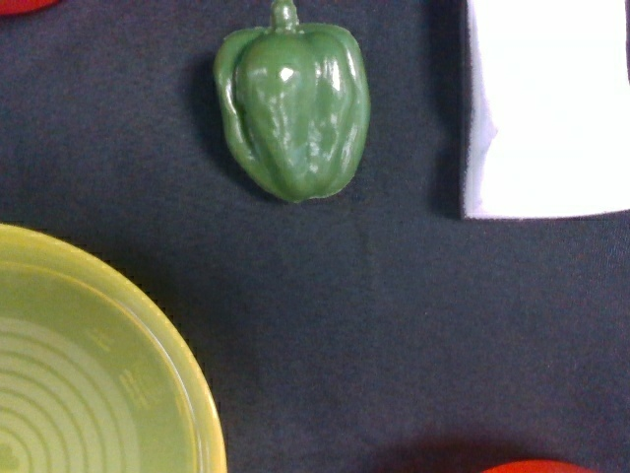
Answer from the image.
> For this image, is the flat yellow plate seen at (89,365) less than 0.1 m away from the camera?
no
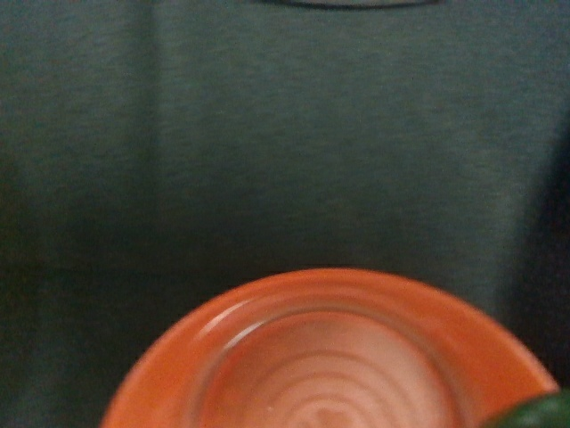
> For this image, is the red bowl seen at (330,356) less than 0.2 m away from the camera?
yes
